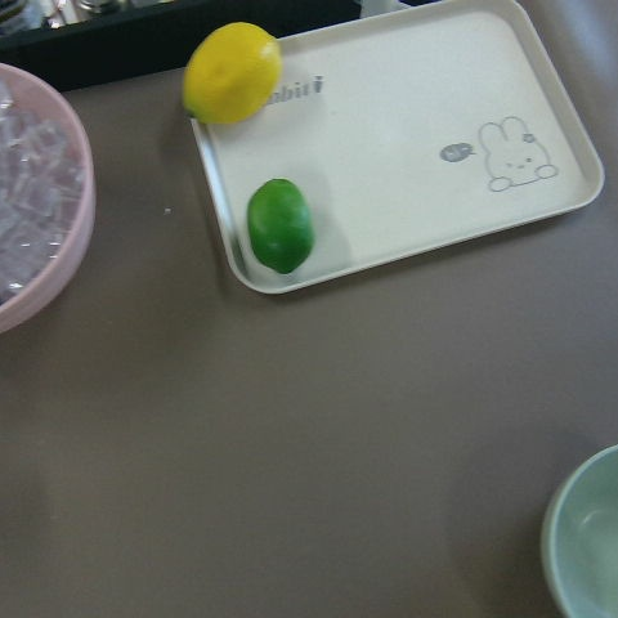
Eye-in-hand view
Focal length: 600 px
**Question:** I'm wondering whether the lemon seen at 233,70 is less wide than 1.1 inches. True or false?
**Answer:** False.

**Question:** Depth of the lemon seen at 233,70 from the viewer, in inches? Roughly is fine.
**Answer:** 18 inches.

